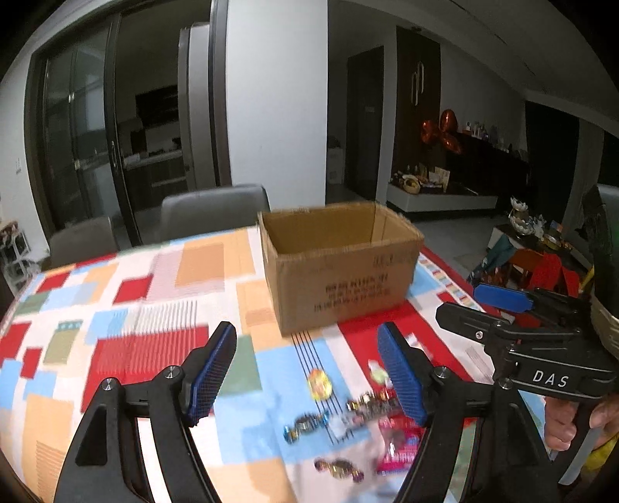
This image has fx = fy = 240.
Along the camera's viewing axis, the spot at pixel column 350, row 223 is 449 millimeters out.
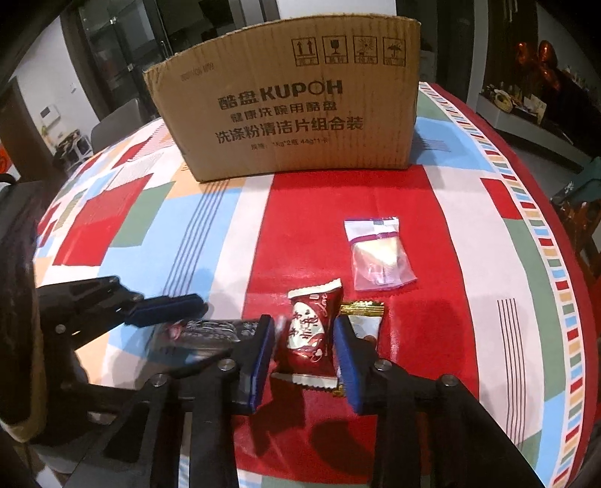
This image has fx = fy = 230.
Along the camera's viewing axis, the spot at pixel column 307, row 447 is 100 millimeters out.
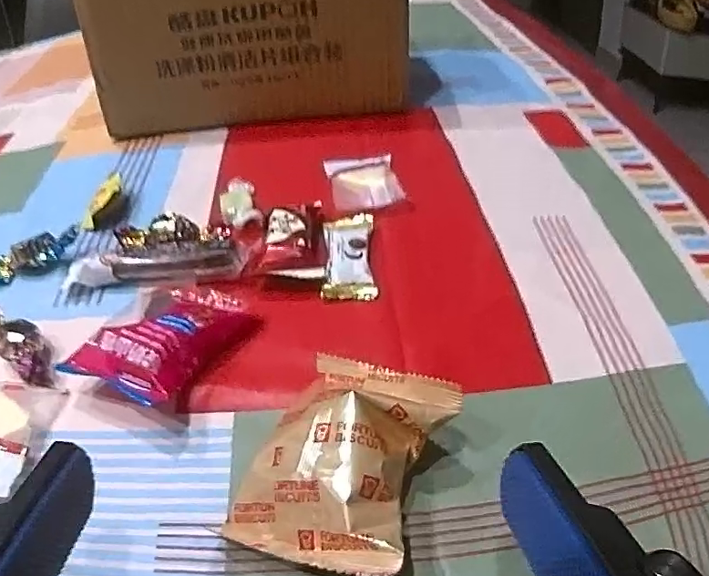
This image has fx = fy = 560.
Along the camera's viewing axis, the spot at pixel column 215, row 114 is 394 millimeters out.
